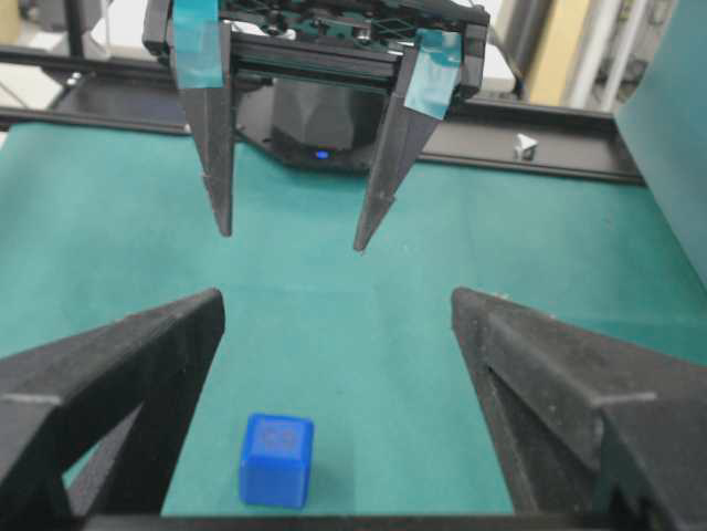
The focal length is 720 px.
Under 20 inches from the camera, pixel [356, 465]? Yes
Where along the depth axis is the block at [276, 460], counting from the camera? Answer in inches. 14.7 inches or so.
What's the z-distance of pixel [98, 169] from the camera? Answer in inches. 25.5 inches, roughly.
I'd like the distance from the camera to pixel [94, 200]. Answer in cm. Maybe 60.7 centimeters.
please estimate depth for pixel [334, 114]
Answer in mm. About 649 millimeters from the camera.
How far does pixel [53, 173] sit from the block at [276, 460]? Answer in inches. Close to 15.5 inches.
